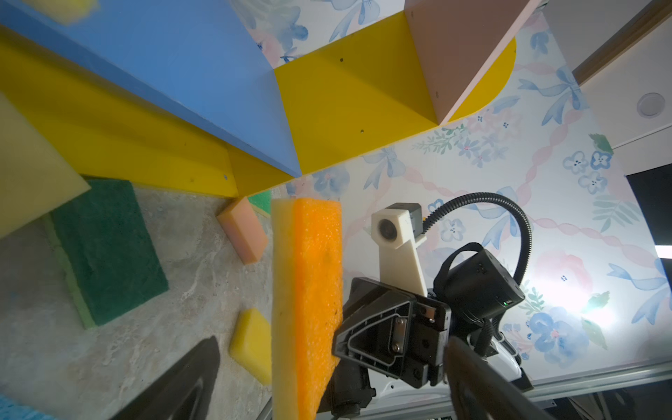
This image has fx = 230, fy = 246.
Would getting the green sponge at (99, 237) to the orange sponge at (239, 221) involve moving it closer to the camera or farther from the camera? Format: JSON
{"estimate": "farther"}
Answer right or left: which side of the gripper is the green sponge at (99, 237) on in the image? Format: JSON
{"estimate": "left"}
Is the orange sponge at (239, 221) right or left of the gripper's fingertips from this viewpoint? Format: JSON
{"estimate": "left"}
